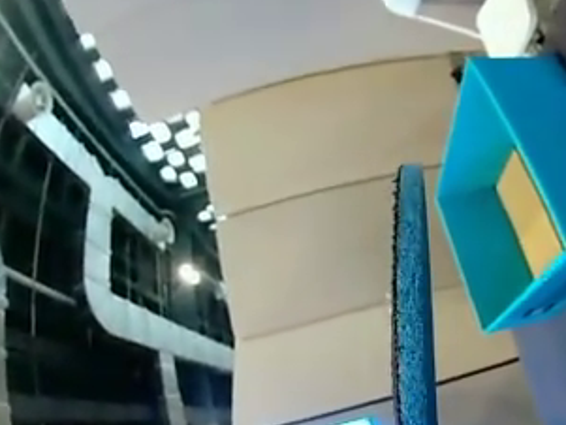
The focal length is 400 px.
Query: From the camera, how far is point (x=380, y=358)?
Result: approximately 1.90 m
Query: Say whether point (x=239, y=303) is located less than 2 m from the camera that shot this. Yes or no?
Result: no
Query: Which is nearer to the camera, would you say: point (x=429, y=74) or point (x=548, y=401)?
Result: point (x=548, y=401)
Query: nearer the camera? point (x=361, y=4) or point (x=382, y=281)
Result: point (x=361, y=4)
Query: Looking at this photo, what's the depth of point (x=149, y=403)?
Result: approximately 5.12 m
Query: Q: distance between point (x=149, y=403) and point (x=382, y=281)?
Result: approximately 4.47 m
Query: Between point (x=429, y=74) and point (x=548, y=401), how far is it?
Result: approximately 2.42 m
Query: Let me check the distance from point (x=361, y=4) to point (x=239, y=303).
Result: approximately 1.79 m
